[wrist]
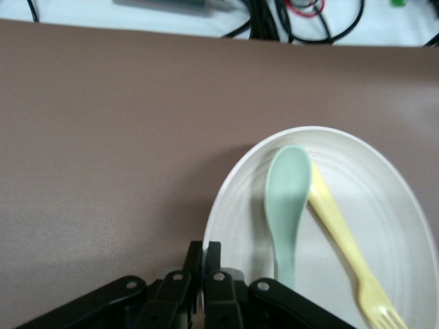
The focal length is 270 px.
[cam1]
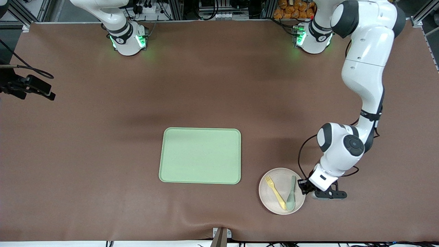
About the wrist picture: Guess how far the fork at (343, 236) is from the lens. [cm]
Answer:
around 20.0 centimetres
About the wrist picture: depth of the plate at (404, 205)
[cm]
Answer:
around 20.6 centimetres
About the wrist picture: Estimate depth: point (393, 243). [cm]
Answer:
around 20.8 centimetres
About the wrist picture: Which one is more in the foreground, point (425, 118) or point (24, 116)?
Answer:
point (24, 116)
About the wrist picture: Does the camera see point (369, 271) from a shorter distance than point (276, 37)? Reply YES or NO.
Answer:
YES
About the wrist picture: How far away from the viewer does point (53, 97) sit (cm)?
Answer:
around 21.7 centimetres
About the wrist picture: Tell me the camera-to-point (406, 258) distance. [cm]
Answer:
around 20.4 centimetres
